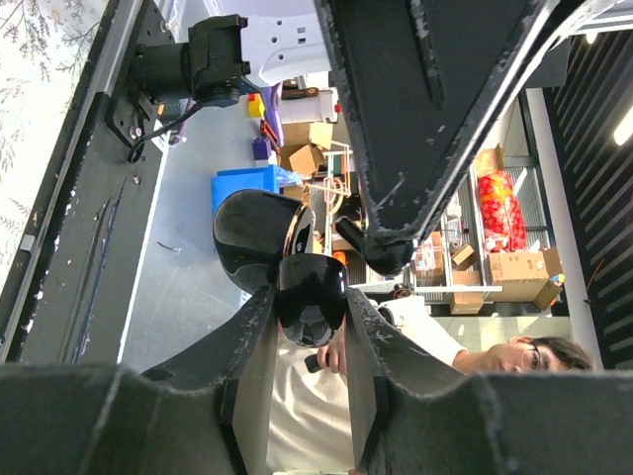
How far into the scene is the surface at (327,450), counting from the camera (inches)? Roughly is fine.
around 39 inches
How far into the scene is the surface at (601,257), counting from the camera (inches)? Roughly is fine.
around 145 inches
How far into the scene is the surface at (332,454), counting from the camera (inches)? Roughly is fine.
around 39 inches
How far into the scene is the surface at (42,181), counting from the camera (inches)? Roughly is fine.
around 14 inches
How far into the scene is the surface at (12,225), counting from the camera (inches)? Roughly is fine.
around 13 inches
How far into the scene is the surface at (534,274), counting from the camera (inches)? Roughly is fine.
around 147 inches
